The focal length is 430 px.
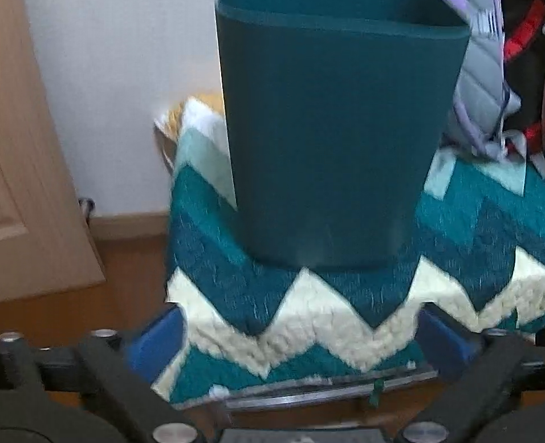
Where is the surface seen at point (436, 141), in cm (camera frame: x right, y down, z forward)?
(15.3, -7.5, 37.6)

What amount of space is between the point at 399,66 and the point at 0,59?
2.014ft

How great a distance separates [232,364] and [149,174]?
55.8 centimetres

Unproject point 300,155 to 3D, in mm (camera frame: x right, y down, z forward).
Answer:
(24, -58, 374)

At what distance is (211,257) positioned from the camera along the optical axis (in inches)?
20.01

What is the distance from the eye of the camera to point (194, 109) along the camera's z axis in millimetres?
755

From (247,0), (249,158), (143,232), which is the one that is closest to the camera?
(249,158)

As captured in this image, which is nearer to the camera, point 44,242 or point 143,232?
point 44,242

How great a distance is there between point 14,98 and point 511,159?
0.853 m

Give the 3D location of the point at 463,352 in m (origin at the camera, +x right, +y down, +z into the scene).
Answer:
(0.049, 0.034, 0.099)

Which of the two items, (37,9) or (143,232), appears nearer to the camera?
(37,9)

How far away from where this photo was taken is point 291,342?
1.591ft

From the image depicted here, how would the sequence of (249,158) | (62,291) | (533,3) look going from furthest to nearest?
(62,291)
(533,3)
(249,158)

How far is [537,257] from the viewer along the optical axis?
49.9cm

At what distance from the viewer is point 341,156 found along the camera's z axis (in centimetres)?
37.2

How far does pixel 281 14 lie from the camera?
0.478m

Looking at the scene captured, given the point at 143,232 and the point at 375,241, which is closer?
the point at 375,241

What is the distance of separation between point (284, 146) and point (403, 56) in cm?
12.8

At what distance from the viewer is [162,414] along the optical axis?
6.9 cm

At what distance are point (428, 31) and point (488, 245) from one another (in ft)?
1.113

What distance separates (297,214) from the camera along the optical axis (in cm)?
42.8

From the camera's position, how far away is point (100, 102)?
2.620ft

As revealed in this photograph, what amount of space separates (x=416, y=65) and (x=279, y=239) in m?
0.235
